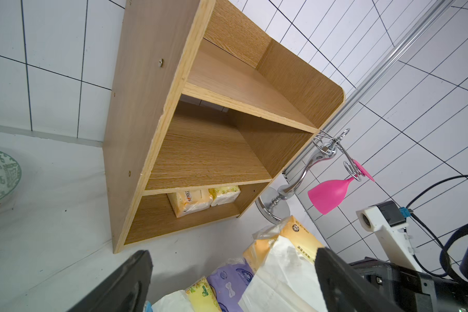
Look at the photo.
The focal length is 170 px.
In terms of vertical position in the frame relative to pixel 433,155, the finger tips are further down.
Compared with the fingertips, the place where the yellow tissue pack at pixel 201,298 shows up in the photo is lower.
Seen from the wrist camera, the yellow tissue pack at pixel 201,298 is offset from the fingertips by 4.4 cm to the left.
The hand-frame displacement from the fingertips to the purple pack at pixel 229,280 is 0.2 cm to the right, 25.5 cm down and 13.3 cm forward.
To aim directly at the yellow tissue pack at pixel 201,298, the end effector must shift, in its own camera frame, down.
